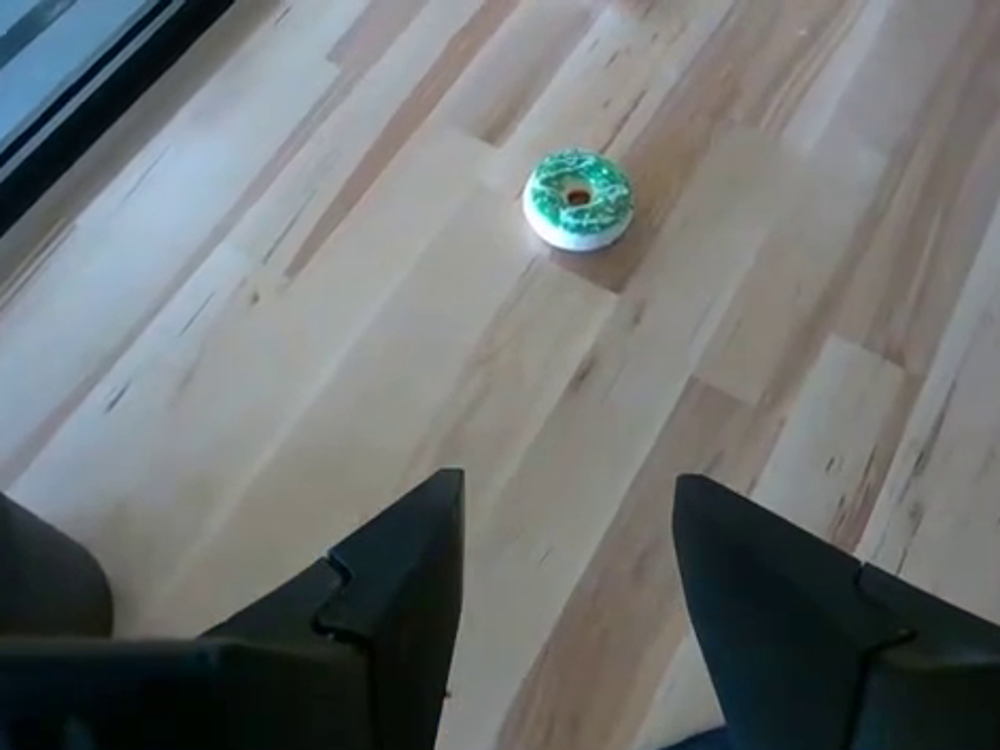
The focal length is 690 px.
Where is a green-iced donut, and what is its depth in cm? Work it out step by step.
Position in the image: (580, 194)
Edge pixels: (525, 199), (633, 199)
Apparent size = 633 − 525 = 108 px
True size ≈ 5.0 cm
Depth = focal length × true size / apparent size = 690 × 5.0 / 108 = 31.9 cm
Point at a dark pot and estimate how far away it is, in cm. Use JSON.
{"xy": [37, 585], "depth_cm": 21.2}
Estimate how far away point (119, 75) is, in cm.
35.1
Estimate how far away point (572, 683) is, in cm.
25.8
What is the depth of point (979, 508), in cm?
27.8
